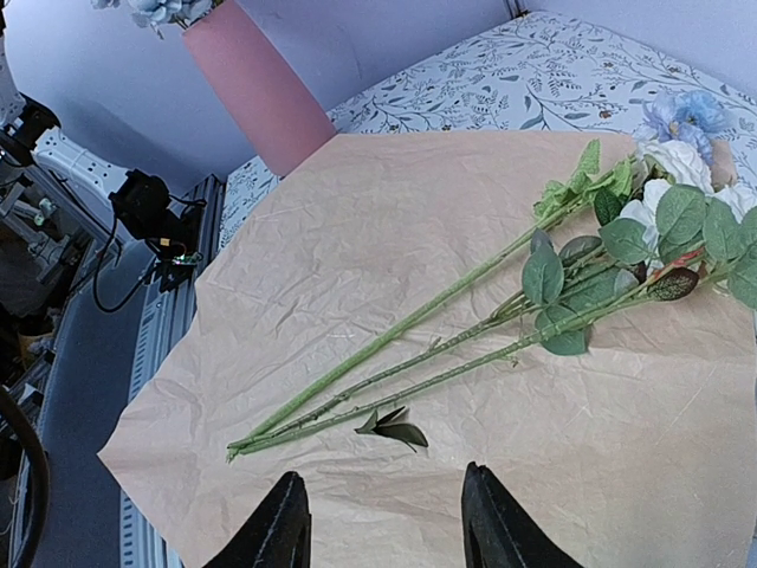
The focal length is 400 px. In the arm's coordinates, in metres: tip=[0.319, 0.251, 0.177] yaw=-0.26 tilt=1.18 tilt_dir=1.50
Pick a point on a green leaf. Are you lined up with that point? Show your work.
Green leaf: at (681, 210)
Going straight down, the gripper lands at: (497, 526)
Offset right in the image ≈ 0.172 m
Offset up in the image ≈ 0.155 m
Image right, in the arm's axes = (cos(yaw), sin(yaw)) = (cos(-0.26), sin(-0.26)) = (0.966, -0.257)
Image up, in the arm's axes = (-sin(yaw), cos(yaw)) = (0.257, 0.966)
Move = offset right × image right + offset up × image up = 0.172 × (0.966, -0.257) + 0.155 × (0.257, 0.966) = (0.206, 0.106) m
Target = tip + move = (0.319, 0.251) + (0.206, 0.106) = (0.525, 0.357) m
Length of the move = √(0.206² + 0.106²) = 0.232 m
Lined up (within 0.02 m)? 0.232 ≥ 0.02, so no
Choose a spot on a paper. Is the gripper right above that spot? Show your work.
Paper: at (621, 443)
Going straight down, the gripper lands at: (497, 526)
Offset right in the image ≈ 0.084 m
Offset up in the image ≈ 0.034 m
Image right, in the arm's axes = (cos(yaw), sin(yaw)) = (cos(-0.26), sin(-0.26)) = (0.966, -0.257)
Image up, in the arm's axes = (-sin(yaw), cos(yaw)) = (0.257, 0.966)
Move = offset right × image right + offset up × image up = 0.084 × (0.966, -0.257) + 0.034 × (0.257, 0.966) = (0.090, 0.011) m
Target = tip + move = (0.319, 0.251) + (0.090, 0.011) = (0.409, 0.262) m
Length of the move = √(0.090² + 0.011²) = 0.091 m
Lined up (within 0.02 m)? 0.091 ≥ 0.02, so no
